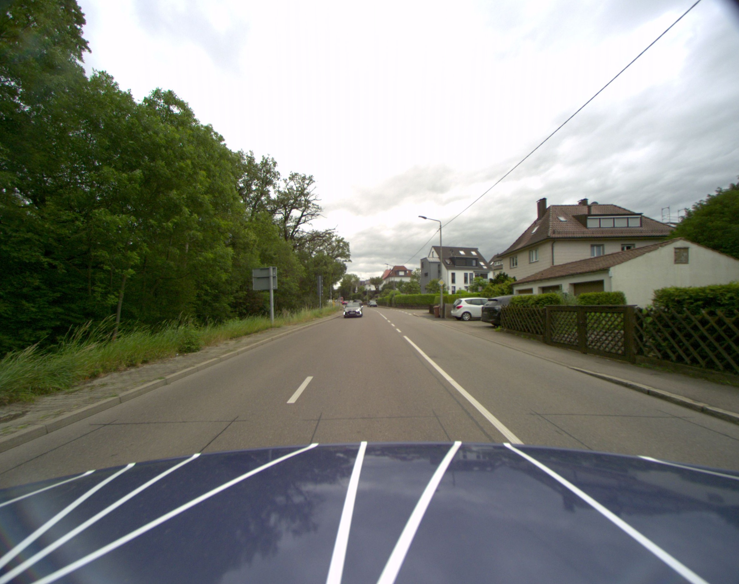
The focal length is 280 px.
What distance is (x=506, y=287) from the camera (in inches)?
866

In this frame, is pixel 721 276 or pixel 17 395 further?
pixel 721 276

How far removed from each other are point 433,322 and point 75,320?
56.9 ft

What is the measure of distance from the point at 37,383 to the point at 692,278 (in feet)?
72.6

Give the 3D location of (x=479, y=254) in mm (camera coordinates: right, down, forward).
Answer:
(25266, -8548, 65127)

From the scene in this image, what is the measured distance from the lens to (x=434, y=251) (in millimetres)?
64931

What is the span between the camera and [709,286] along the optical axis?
13004mm

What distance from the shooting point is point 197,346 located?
336 inches

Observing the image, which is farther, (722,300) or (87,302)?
(87,302)

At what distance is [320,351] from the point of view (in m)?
9.36

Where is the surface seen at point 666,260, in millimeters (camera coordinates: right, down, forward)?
(13533, -1395, 13037)

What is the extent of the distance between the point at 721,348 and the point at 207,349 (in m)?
12.4

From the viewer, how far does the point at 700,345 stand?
5094mm

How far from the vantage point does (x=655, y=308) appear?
6085 millimetres

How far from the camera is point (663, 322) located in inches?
229

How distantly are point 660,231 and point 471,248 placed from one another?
137 feet

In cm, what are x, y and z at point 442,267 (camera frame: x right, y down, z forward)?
(1583, -527, 6095)

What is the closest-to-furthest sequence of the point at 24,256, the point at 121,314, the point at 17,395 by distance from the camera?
1. the point at 17,395
2. the point at 24,256
3. the point at 121,314

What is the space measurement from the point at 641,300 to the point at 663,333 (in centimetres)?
969

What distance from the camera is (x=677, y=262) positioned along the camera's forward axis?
42.8 feet

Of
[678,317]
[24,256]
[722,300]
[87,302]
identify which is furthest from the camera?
[87,302]

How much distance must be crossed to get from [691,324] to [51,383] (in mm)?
11611

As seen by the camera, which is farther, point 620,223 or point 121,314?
point 620,223
